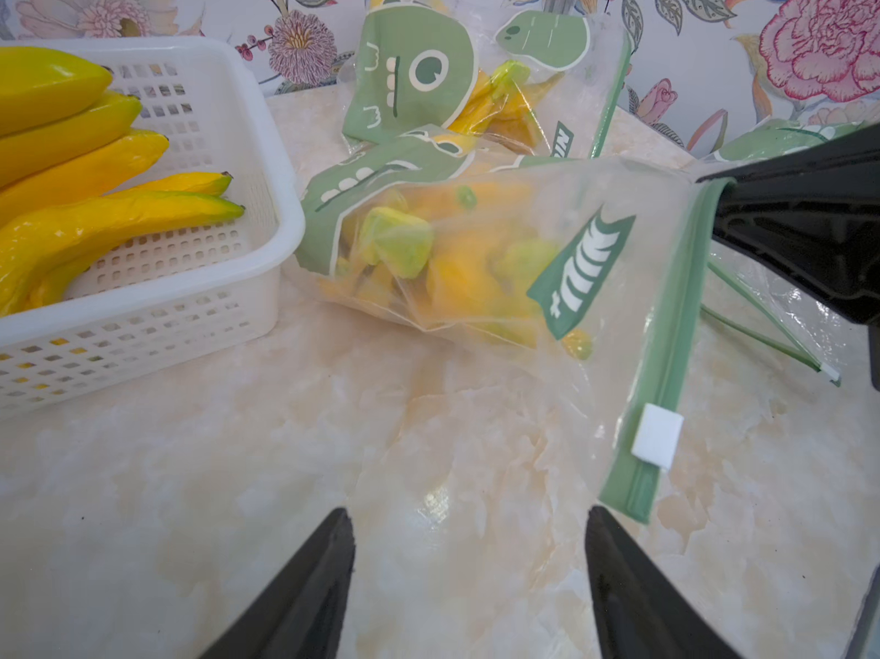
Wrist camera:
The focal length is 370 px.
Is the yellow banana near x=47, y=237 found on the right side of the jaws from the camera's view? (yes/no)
no
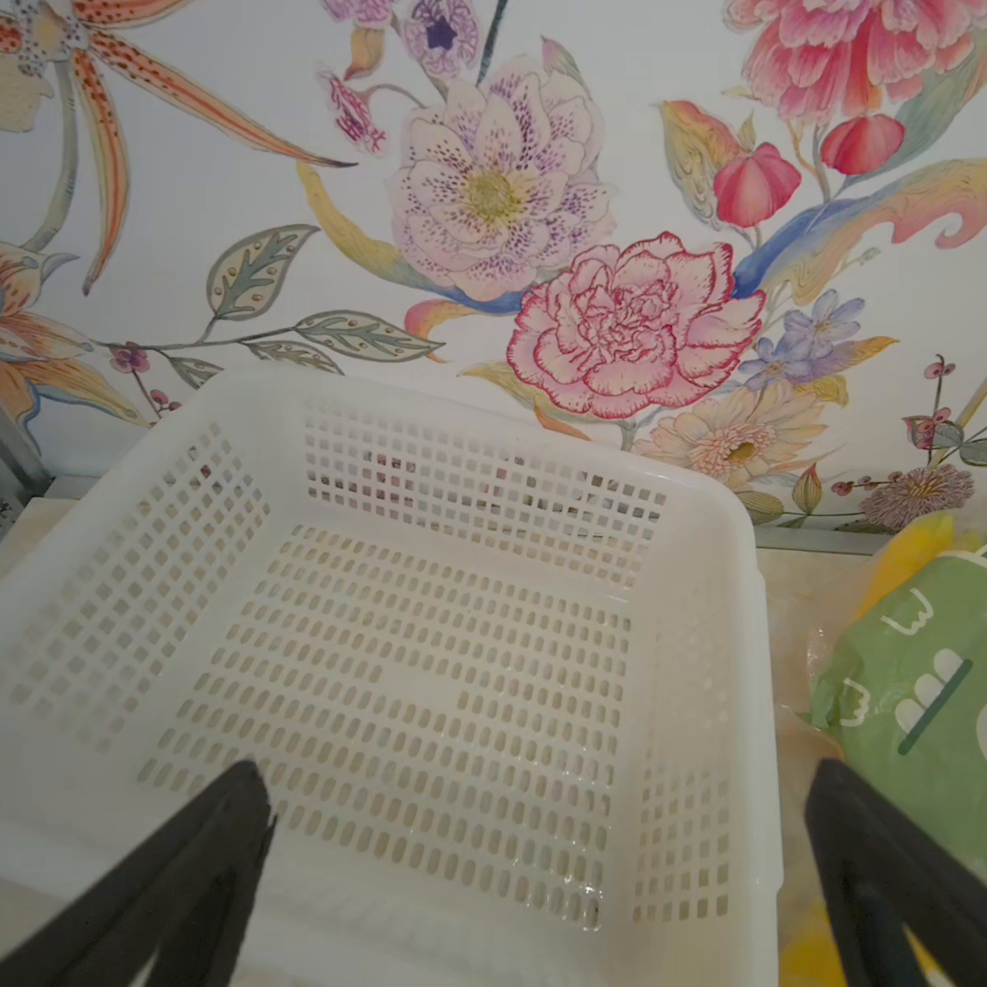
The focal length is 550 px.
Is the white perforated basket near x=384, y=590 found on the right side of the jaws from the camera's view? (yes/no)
no
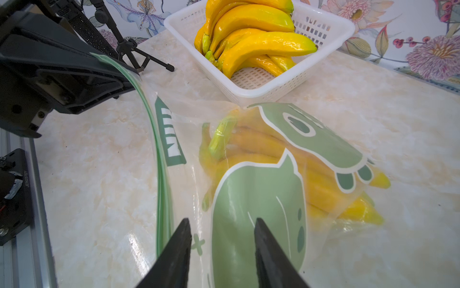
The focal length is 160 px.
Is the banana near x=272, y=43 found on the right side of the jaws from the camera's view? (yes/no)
yes
